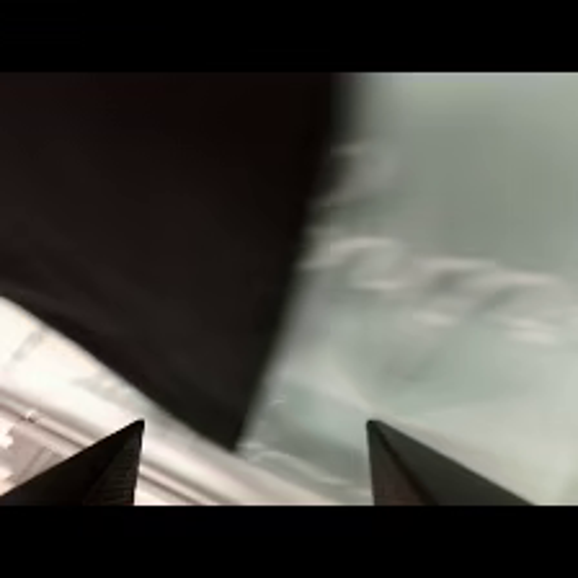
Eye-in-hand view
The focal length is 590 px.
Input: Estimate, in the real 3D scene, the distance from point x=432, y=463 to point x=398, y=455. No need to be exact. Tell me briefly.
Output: Around 1 cm, point to point.
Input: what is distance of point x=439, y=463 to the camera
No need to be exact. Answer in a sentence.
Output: The camera is 16 cm from point x=439, y=463.
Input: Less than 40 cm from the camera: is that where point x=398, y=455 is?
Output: yes
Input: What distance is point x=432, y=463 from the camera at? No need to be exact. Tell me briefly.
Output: Roughly 16 cm from the viewpoint.
